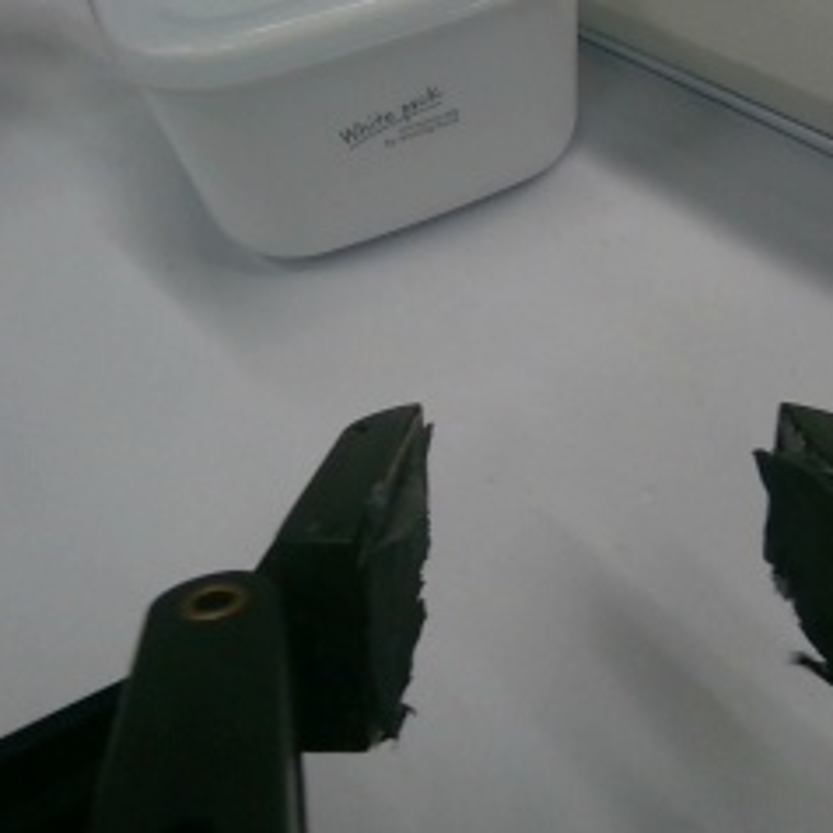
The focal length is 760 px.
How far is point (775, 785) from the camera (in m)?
0.127
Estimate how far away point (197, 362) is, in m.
0.189
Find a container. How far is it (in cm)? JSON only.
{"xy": [358, 113], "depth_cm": 17.2}
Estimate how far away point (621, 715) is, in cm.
13.5
